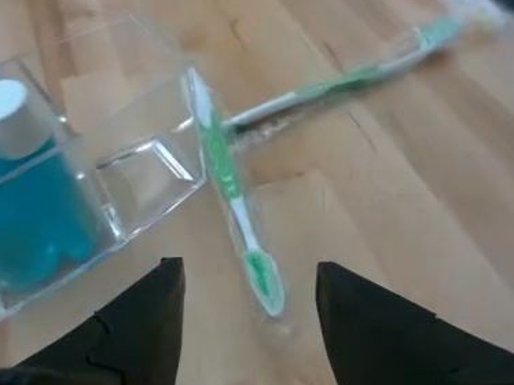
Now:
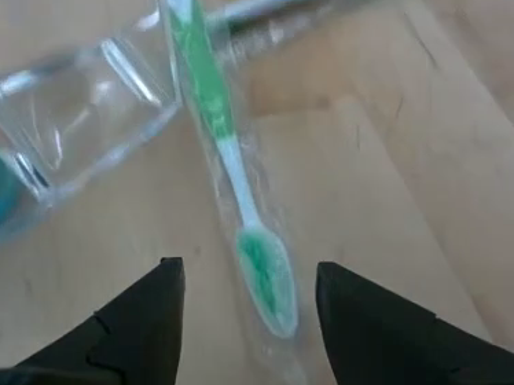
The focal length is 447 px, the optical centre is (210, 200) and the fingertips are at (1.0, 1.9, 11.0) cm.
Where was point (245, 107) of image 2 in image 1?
[248, 179]
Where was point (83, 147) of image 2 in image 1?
[143, 207]
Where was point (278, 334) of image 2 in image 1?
[271, 312]
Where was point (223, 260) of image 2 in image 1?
[235, 270]
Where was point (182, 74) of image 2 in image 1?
[206, 160]
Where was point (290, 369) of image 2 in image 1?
[280, 335]
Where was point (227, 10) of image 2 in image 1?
[234, 118]
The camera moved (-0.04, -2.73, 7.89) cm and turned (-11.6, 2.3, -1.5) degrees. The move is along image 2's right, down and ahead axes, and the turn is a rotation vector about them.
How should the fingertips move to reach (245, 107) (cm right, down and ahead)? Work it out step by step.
Match in image 1: (248, 179)
Lens distortion: small
With the camera's turn undone = (248, 179) rotated by (11.6, -2.3, 1.5) degrees = (233, 87)
Disparity in y = 87 - 107 = -20 px
Pixels from centre = 87 - 200 = -113 px
Depth = (focal length * move down - pixels from centre * move ahead) / disparity = (447 * (-2.73) - (-113) * 7.89) / (-20) = (-1220.31 - (-891.57)) / (-20) = -328.74 / (-20) = 16.4 cm
Right of the camera = (x - centre x) * depth / focal length = (245 - 210) * 16.4 / 447 = 1.3 cm
Down from the camera = (y - centre y) * depth / focal length = (107 - 200) * 16.4 / 447 = -3.4 cm
Offset = (right, down, depth) - fingertips = (1.3, -3.4, 16.4) - (1.0, 1.9, 11.0) = (0.3, -5.3, 5.4) cm
Would closing now pinch that exact spot? no
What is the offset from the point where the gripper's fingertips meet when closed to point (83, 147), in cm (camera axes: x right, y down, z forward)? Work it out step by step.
Match in image 1: (143, 207)
Lens distortion: small
With the camera's turn undone = (143, 207) rotated by (11.6, -2.3, 1.5) degrees = (124, 113)
Disparity in x = 124 - 83 = 41 px
Pixels from centre = 124 - 210 = -86 px
Depth = (focal length * move right - pixels from centre * move ahead) / disparity = (447 * (-0.04) - (-86) * 7.89) / 41 = (-17.88 - (-678.54)) / 41 = 660.66 / 41 = 16.1 cm
Right of the camera = (x - centre x) * depth / focal length = (83 - 210) * 16.1 / 447 = -4.6 cm
Down from the camera = (y - centre y) * depth / focal length = (147 - 200) * 16.1 / 447 = -1.9 cm
Offset = (right, down, depth) - fingertips = (-4.6, -1.9, 16.1) - (1.0, 1.9, 11.0) = (-5.6, -3.8, 5.1) cm
Would closing now pinch that exact spot? no
